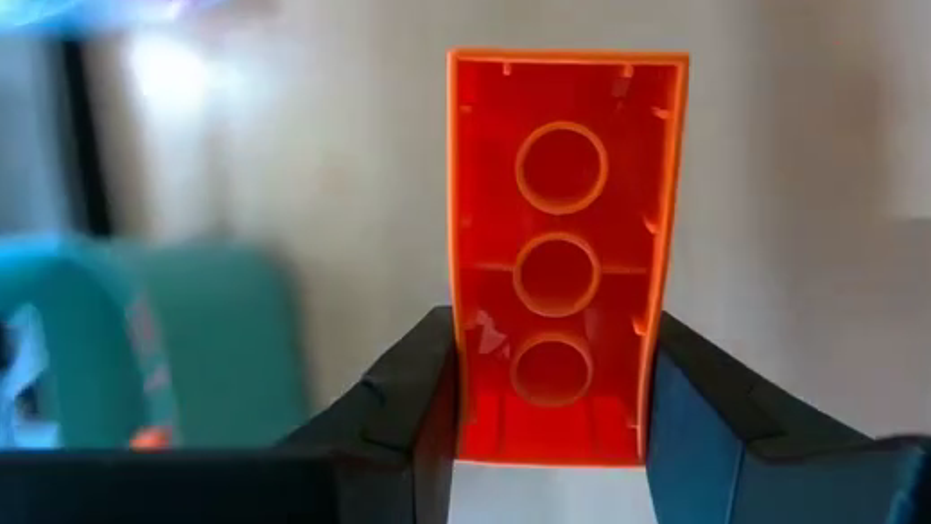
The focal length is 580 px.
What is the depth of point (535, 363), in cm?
9.2
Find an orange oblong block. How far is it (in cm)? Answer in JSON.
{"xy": [565, 117], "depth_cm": 8.1}
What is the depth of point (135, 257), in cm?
21.6
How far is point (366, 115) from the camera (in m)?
0.240
